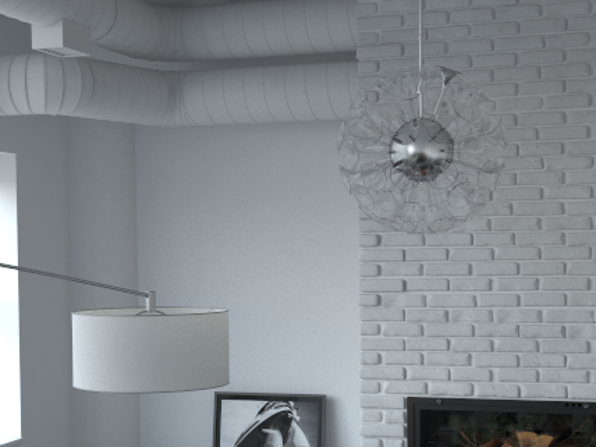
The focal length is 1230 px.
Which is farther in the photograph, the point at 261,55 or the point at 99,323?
the point at 261,55

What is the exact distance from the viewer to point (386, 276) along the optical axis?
6478 millimetres

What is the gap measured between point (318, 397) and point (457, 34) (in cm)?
222

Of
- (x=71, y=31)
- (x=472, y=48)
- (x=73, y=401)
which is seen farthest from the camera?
(x=73, y=401)

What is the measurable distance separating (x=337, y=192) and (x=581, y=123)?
1552 millimetres

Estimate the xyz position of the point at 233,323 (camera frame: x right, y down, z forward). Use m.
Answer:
(-0.39, 0.60, 7.34)

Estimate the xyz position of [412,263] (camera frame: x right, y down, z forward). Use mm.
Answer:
(595, 211, 6426)

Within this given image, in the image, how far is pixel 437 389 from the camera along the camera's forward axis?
251 inches

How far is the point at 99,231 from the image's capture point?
7343 millimetres

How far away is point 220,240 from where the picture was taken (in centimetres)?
737

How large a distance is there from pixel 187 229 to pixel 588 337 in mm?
2520

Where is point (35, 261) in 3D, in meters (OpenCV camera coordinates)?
(-1.49, 0.21, 6.95)

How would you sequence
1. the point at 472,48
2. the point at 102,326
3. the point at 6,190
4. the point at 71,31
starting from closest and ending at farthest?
the point at 102,326, the point at 71,31, the point at 472,48, the point at 6,190

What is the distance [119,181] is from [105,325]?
169 inches

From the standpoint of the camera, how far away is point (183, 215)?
744 cm

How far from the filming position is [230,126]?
24.1 ft

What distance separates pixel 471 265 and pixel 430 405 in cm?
76

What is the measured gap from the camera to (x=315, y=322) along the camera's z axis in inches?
283

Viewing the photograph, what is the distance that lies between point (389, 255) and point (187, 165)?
5.22 ft

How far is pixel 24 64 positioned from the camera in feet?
20.4

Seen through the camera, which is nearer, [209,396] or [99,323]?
[99,323]

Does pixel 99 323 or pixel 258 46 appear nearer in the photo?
pixel 99 323

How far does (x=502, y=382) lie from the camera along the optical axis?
6.29m
